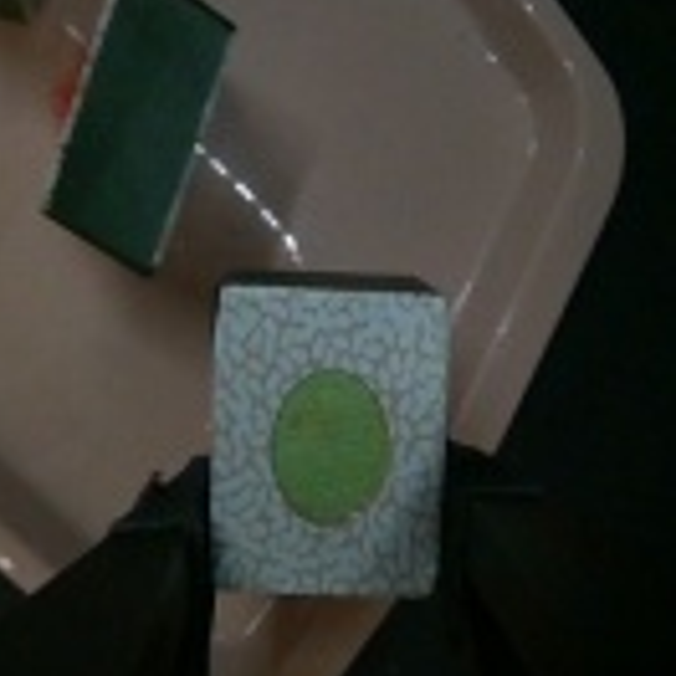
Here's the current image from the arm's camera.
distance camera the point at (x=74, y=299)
17.6 cm
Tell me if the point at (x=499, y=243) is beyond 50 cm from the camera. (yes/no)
No
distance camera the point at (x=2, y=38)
17.0 cm
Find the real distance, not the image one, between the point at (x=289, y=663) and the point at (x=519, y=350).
7.9 cm
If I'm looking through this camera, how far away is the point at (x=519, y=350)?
19.6 cm
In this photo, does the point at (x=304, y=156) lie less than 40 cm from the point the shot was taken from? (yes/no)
Yes
